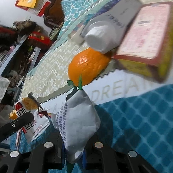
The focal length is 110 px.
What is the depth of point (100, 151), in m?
0.069
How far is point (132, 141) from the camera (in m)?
0.081
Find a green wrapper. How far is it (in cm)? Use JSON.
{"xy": [77, 119], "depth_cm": 7.9}
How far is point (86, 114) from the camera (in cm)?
7.8
